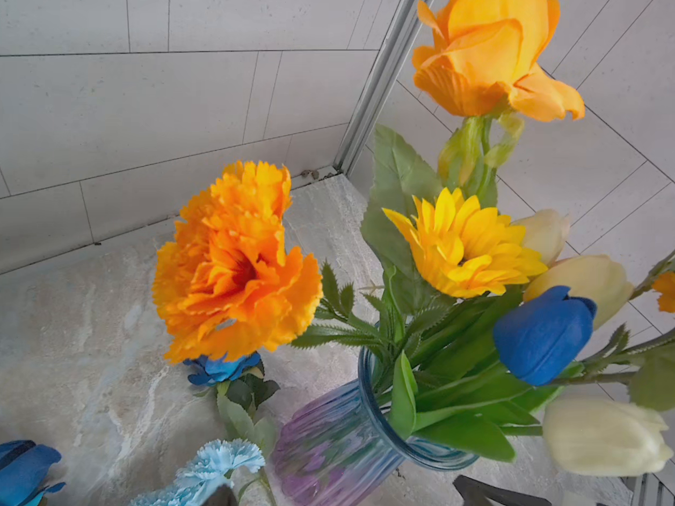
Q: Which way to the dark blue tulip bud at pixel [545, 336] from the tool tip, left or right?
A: right
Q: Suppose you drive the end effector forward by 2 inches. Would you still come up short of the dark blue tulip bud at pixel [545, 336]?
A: yep
